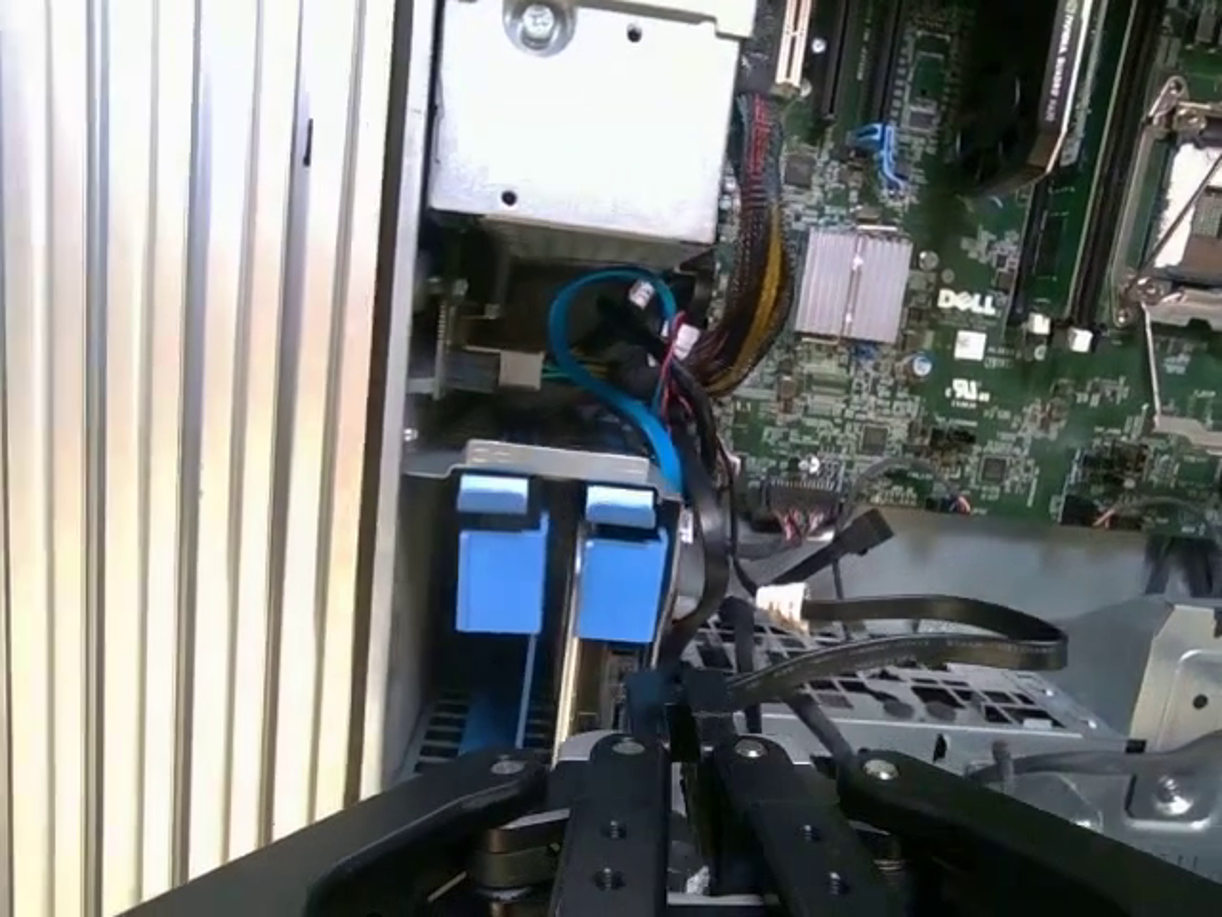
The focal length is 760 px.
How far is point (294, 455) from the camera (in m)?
0.327
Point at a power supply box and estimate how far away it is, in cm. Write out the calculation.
Pixel: (575, 117)
Edge pixels: (435, 95), (728, 124)
Apparent size = √((728 − 435)² + (124 − 95)²) = 294 px
Actual size ≈ 6.2 cm
Distance = focal length × actual size ÷ apparent size = 760 × 6.2 ÷ 294 = 16.0 cm
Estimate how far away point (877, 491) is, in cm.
33.3
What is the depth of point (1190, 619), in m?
0.266
